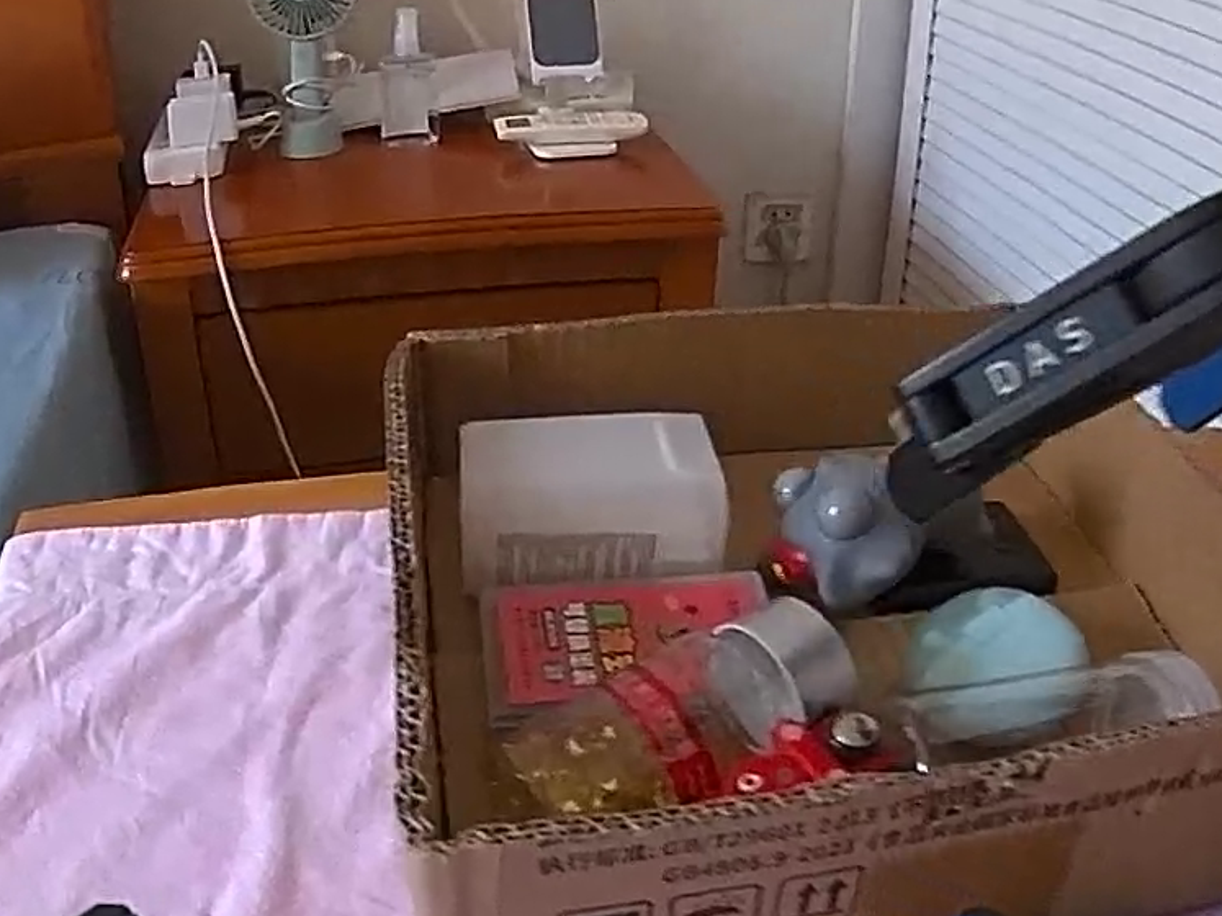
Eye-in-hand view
### Is the cardboard box or is the white plastic container at (557, 494) the farther one from the camera? Answer in a sentence.
The farther one is the white plastic container.

### The white plastic container at (557, 494) — how long is it? Tell me briefly.
Maybe 8.2 centimeters.

### Give me the direct distance from the cardboard box at (720, 907) to the white plastic container at (557, 494). Tell me briefly.
Somewhere around 15.8 centimeters.

